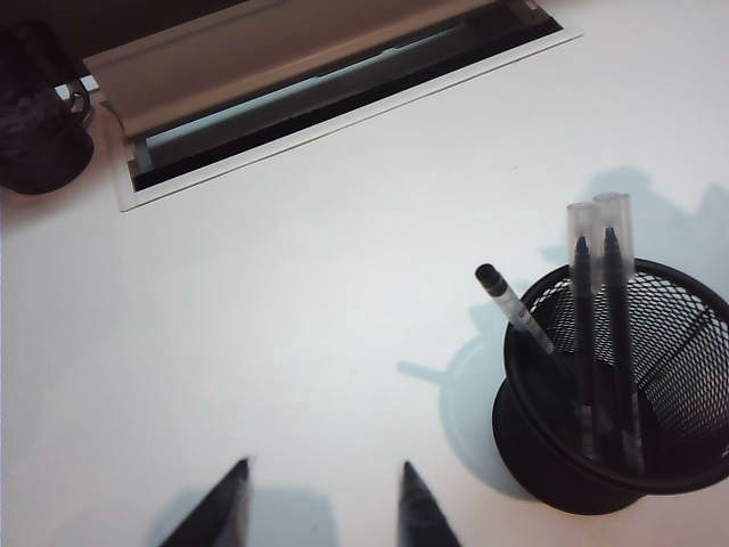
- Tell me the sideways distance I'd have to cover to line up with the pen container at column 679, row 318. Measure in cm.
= right: 13.4
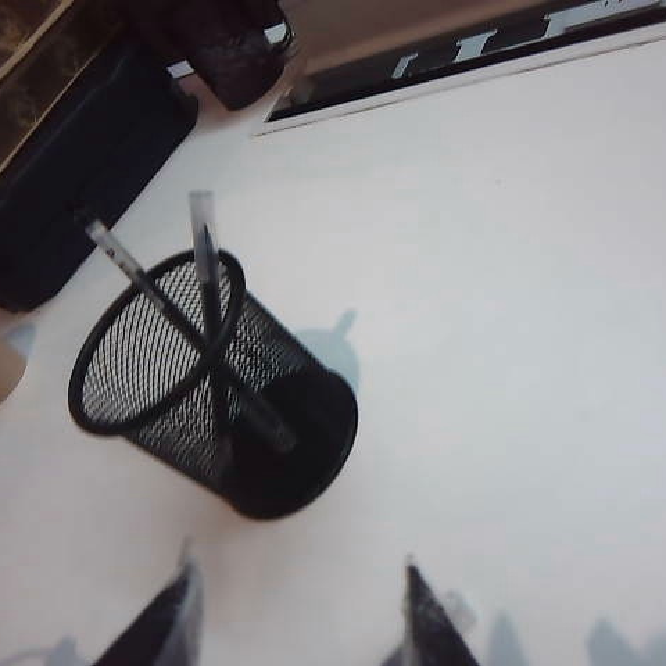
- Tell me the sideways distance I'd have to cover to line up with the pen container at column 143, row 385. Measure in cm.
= left: 9.6
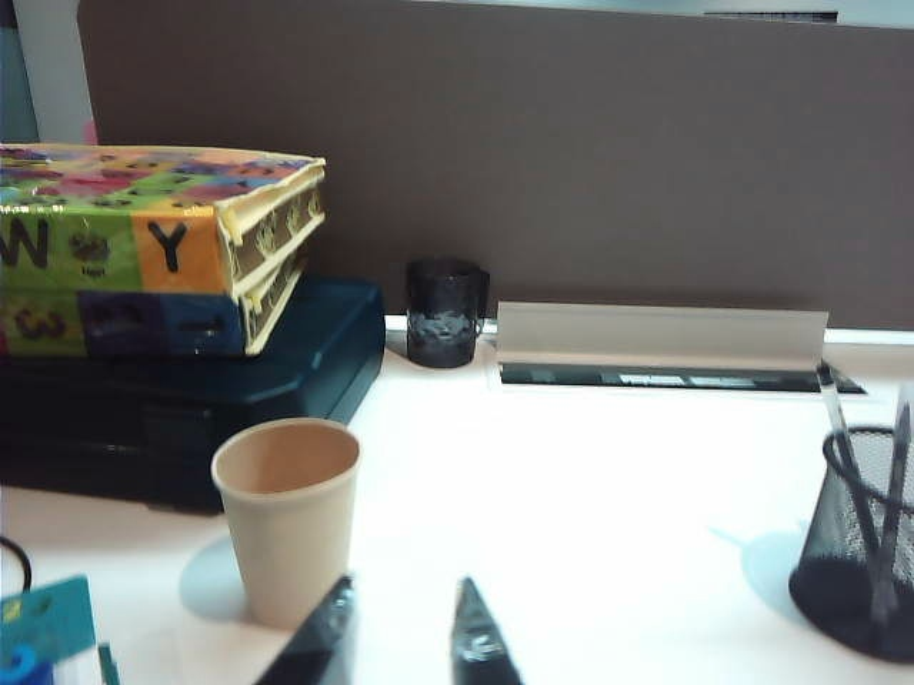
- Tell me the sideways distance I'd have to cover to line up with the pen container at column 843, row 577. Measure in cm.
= right: 21.4
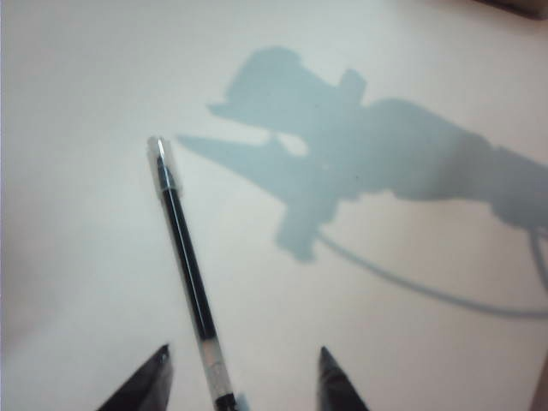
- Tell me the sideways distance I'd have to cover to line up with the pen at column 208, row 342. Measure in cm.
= left: 2.3
